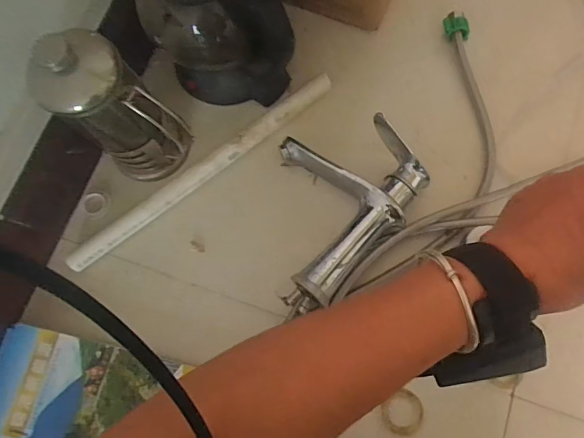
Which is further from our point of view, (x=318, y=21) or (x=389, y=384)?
(x=318, y=21)

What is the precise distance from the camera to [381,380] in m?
0.217

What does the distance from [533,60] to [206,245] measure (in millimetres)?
509

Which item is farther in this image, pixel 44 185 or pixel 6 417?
pixel 44 185

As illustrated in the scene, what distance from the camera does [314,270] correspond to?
46.6 centimetres

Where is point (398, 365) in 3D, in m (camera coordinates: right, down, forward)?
(0.055, 0.076, 0.217)

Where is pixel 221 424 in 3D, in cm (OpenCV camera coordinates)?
(-3.0, 8.9, 18.6)

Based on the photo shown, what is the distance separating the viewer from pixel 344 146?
0.562 metres

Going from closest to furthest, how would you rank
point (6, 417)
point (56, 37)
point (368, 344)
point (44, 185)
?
1. point (368, 344)
2. point (56, 37)
3. point (6, 417)
4. point (44, 185)

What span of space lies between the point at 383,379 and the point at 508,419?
1.150ft

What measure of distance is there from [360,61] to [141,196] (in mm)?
349

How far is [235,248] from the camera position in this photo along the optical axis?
1.801 ft

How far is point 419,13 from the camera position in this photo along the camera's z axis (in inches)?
24.07

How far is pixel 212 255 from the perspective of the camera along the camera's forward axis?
54.9 centimetres

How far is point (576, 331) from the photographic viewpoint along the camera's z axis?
47.8cm

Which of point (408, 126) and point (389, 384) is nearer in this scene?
point (389, 384)

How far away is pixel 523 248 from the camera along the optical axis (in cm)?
22.0

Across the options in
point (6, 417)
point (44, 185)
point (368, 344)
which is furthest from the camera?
point (44, 185)

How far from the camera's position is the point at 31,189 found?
1.754ft

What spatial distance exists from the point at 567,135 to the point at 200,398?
564 millimetres

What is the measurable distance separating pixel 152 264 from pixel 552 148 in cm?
53.5

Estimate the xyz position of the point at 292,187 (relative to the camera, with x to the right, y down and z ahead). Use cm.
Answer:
(0.1, -4.1, 55.5)

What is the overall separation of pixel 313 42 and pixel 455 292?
480 millimetres
